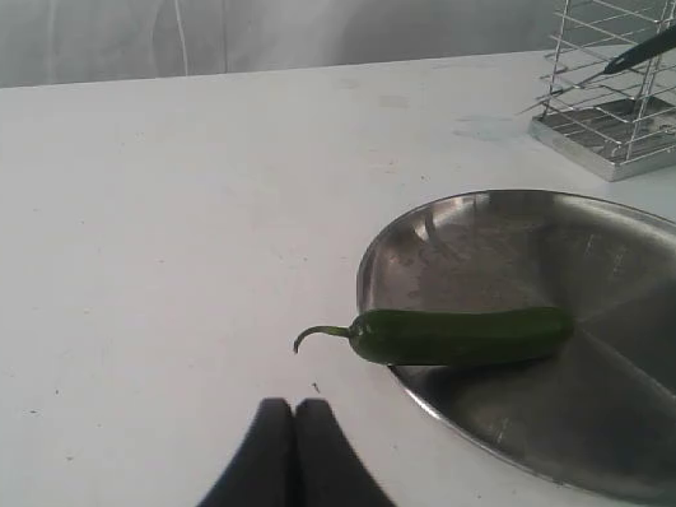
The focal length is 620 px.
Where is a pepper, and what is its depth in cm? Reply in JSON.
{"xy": [460, 335], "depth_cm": 32.2}
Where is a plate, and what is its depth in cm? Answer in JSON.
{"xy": [593, 407], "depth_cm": 31.8}
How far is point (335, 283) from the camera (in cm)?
40.1
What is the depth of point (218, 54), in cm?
77.5
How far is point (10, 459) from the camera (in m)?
0.294
